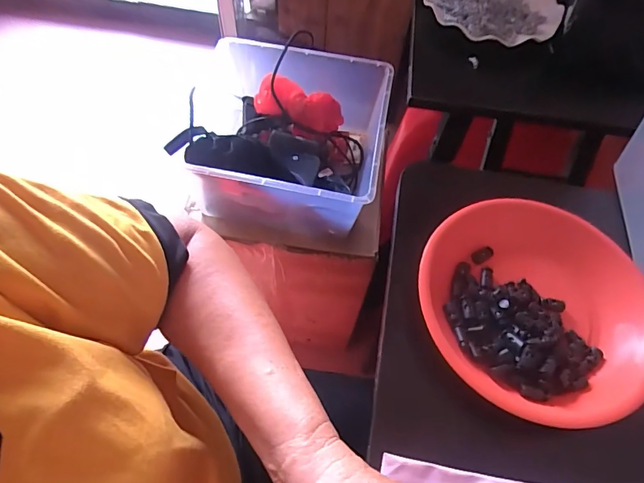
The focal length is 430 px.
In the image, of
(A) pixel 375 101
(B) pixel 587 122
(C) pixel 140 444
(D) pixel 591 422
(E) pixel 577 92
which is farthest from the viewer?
(A) pixel 375 101

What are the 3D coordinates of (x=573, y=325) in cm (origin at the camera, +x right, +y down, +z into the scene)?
(21.5, 7.2, 36.7)

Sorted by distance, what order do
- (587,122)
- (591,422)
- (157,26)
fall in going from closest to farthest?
(591,422), (587,122), (157,26)

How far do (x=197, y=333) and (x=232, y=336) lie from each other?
0.097 ft

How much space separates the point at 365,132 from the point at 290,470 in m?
0.67

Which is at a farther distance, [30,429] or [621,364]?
[621,364]

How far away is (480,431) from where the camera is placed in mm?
341

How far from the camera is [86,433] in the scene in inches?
8.46

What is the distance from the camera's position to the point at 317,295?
813mm

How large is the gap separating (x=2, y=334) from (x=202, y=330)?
134 millimetres

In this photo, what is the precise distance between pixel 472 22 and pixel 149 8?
150.5 cm

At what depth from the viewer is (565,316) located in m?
0.37

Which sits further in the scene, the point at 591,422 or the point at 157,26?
the point at 157,26

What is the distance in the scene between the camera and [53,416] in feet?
0.67

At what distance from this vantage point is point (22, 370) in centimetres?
20.2

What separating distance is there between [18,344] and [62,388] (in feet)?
0.10

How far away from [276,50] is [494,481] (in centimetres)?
69.8

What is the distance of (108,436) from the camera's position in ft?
0.73

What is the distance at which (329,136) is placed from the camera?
76.8 centimetres

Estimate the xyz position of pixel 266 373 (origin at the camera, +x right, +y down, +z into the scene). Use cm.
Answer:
(-3.7, 8.7, 28.5)

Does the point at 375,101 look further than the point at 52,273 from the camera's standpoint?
Yes

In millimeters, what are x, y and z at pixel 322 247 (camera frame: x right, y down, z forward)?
(1, 9, 692)

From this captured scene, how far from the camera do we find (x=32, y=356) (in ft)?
0.68
